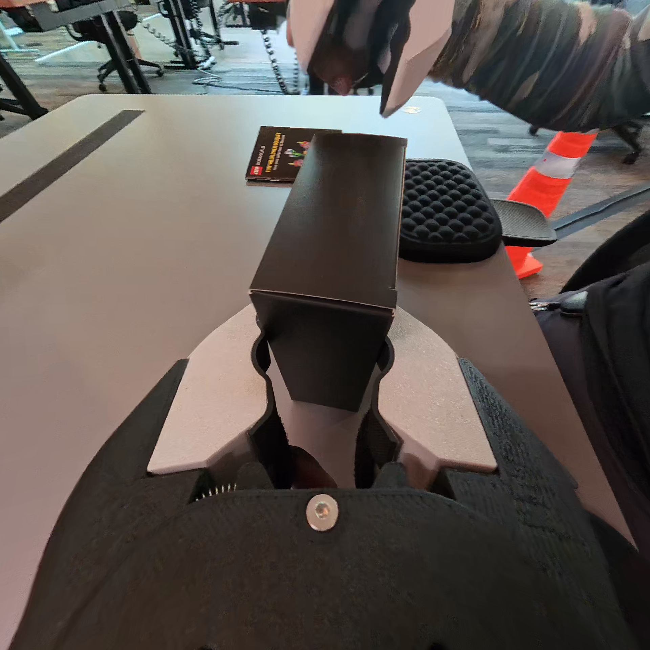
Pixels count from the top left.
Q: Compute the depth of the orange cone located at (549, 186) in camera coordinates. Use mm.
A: I'd say 941 mm.
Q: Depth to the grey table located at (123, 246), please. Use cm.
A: Approximately 28.9 cm.
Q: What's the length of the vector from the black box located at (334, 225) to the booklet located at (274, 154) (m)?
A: Looks like 0.342 m.
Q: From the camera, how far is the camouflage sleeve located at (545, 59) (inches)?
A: It's about 9.8 in away.
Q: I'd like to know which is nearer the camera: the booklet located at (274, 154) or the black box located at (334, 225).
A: Pretty sure it's the black box.
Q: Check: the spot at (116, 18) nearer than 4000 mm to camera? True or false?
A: true
